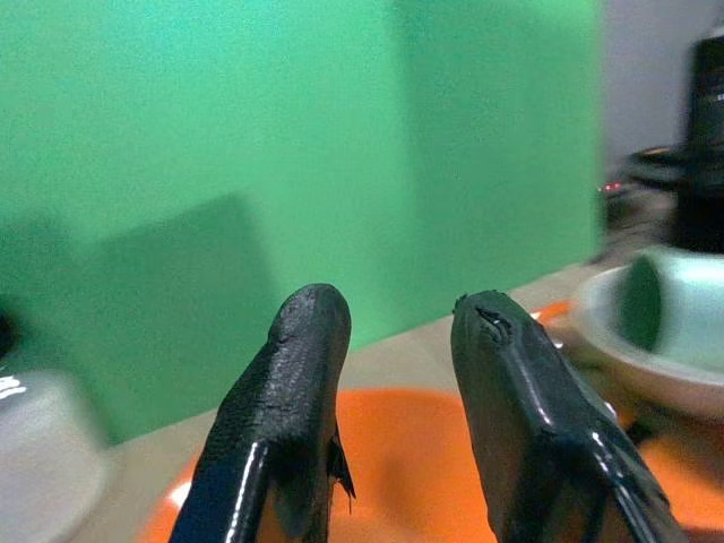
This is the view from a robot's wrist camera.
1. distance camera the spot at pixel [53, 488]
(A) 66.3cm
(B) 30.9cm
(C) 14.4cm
(B) 30.9cm
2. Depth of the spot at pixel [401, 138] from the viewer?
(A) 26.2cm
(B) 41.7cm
(B) 41.7cm
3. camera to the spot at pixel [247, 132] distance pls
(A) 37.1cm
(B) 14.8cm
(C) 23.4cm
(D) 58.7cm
(A) 37.1cm
